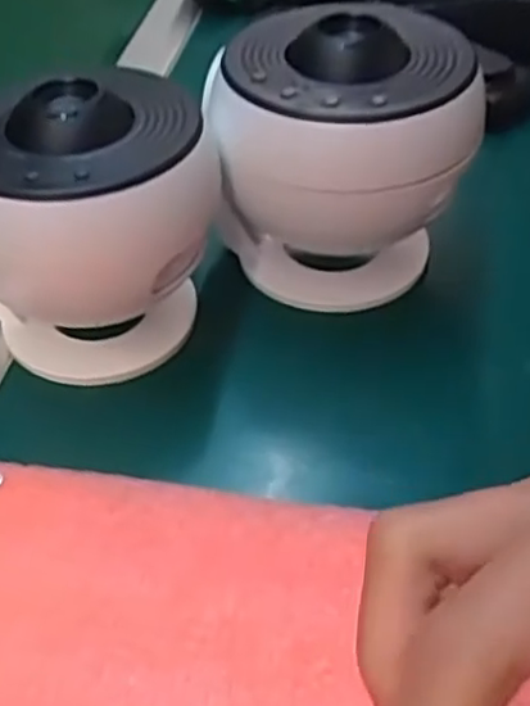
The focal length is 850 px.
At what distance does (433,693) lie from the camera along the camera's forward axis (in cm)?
13.2

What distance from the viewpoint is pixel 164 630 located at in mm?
283

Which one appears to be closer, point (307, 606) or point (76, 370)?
point (307, 606)

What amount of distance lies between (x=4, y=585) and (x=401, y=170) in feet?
0.71

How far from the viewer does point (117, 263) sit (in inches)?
12.66

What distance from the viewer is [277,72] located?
349 mm

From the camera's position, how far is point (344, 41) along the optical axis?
35.6 cm

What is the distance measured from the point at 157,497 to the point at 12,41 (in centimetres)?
124.0

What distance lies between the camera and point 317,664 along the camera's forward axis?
0.901ft

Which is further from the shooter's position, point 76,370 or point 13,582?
point 76,370

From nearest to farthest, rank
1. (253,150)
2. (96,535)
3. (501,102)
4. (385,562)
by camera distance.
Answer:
(385,562) → (96,535) → (253,150) → (501,102)

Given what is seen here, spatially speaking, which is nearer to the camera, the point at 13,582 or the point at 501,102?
the point at 13,582

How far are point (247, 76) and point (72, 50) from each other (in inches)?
44.97

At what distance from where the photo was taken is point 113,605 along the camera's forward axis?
11.39 inches

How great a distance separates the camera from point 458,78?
1.087ft

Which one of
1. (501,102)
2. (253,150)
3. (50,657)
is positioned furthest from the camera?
(501,102)

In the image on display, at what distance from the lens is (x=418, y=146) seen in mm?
336

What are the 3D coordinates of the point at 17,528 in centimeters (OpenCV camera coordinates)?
(-9.4, 6.6, 31.1)

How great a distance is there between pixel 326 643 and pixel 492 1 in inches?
17.19

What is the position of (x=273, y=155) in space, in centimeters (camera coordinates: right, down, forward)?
(0.3, -7.8, 34.3)

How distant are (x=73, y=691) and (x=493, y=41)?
17.91 inches

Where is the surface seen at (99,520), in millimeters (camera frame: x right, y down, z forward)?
(-62, 63, 312)

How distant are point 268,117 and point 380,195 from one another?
54mm
